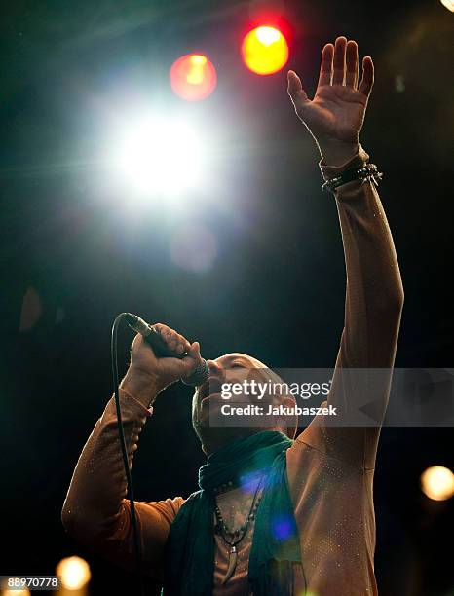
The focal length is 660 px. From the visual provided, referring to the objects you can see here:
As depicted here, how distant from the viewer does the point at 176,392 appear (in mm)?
3609

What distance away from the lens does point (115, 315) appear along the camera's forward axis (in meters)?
3.63

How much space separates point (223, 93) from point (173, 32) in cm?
39

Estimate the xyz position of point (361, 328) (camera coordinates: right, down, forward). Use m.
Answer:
(0.32, 0.07, 1.56)

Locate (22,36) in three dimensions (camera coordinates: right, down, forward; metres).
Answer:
(-0.88, -1.13, 2.84)

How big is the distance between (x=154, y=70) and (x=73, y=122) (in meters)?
0.45

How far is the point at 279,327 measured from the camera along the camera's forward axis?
368 centimetres

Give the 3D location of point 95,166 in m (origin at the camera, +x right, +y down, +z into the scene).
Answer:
(-0.65, -0.65, 3.24)

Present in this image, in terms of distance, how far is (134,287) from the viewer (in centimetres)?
359

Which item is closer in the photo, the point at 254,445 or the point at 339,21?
the point at 254,445

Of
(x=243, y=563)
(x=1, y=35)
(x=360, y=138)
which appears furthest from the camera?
(x=360, y=138)

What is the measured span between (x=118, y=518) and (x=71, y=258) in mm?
1931

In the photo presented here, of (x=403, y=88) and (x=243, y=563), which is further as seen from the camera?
(x=403, y=88)

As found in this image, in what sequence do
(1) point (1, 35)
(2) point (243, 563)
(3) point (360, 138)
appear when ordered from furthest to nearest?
(3) point (360, 138), (1) point (1, 35), (2) point (243, 563)

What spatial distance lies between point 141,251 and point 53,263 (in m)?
0.47

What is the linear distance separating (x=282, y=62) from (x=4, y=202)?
1.50 meters

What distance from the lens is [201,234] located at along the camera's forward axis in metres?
3.53

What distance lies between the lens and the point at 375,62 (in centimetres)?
313

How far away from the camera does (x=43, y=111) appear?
3.04 metres

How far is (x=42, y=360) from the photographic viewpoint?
3.55 metres

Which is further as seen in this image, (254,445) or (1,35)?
(1,35)

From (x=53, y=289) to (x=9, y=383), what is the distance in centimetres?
56

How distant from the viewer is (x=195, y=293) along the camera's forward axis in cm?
361
